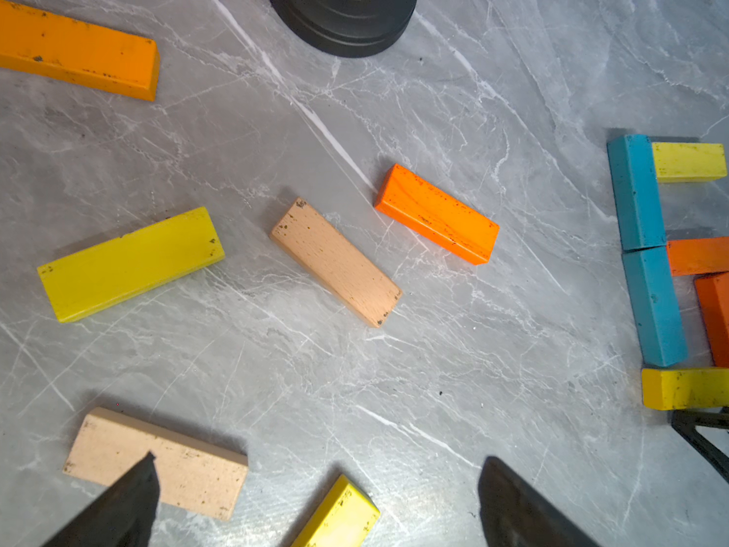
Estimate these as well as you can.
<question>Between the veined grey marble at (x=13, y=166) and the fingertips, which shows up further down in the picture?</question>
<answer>In the picture, the fingertips appear further down.</answer>
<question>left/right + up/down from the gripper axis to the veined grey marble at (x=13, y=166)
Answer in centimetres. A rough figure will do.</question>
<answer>You'd move 17 centimetres left and 6 centimetres up.</answer>
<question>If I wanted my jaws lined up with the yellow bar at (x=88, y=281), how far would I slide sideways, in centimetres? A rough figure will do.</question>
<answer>Best guess: 12 centimetres left.</answer>
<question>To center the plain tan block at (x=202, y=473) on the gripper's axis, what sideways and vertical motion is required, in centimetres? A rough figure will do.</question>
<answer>The gripper should go 7 centimetres left and 8 centimetres down.</answer>
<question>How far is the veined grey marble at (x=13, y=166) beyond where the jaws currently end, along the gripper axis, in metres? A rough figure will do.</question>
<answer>Looks like 0.13 metres.</answer>
